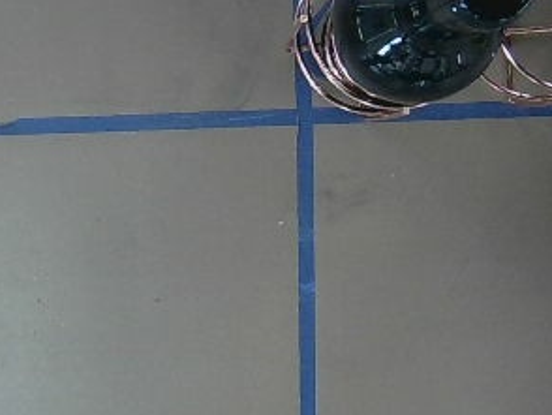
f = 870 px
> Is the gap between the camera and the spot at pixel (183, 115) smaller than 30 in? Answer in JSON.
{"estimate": true}
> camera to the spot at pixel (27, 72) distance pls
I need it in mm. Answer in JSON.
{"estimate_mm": 517}
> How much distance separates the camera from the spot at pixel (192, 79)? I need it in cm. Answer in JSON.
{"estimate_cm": 52.3}
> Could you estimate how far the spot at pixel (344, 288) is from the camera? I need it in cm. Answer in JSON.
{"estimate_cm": 53.8}
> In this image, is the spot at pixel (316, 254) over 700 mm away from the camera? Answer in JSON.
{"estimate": false}
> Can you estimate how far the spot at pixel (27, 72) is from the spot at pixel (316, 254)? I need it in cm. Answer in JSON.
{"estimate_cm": 20.7}
